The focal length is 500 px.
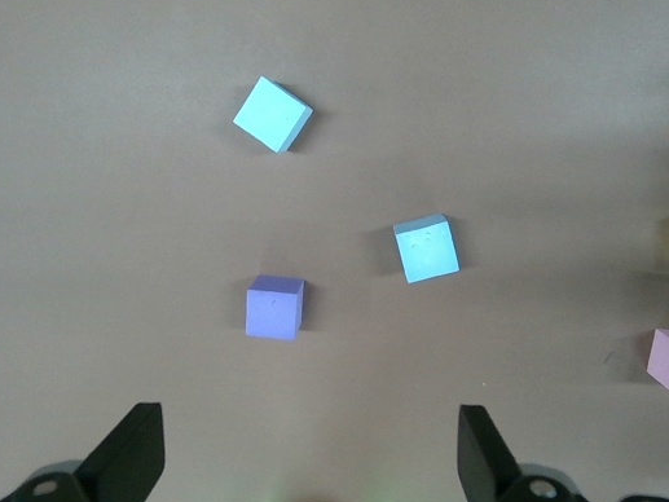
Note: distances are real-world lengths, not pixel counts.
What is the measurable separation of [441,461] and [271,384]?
0.261 metres

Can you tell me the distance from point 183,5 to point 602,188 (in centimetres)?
54.4

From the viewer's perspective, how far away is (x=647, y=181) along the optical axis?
23.20 inches

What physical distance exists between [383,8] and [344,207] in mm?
235

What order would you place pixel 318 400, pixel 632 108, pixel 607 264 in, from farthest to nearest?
pixel 318 400 → pixel 607 264 → pixel 632 108

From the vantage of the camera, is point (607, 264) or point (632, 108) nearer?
point (632, 108)

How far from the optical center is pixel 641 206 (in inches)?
23.49

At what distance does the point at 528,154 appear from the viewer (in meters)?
0.593

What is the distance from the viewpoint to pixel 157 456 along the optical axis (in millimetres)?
151

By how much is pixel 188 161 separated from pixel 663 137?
57.1cm

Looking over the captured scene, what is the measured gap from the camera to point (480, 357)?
65.7cm

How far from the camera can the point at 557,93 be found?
574mm

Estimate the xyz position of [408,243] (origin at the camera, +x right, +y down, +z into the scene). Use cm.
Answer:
(8.4, -0.8, 56.8)

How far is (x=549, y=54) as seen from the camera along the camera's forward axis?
1.855 ft

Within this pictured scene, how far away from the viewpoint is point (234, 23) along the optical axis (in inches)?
23.04

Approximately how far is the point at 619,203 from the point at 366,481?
501 mm

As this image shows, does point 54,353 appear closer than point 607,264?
No

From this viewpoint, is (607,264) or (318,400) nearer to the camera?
(607,264)

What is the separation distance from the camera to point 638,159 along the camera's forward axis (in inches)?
23.00

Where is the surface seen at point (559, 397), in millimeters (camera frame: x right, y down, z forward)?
(300, 196, 662)

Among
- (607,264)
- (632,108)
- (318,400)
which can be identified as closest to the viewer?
(632,108)

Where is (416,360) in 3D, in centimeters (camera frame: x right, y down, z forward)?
(10.8, 14.5, 66.5)

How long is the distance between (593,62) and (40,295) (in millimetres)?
759
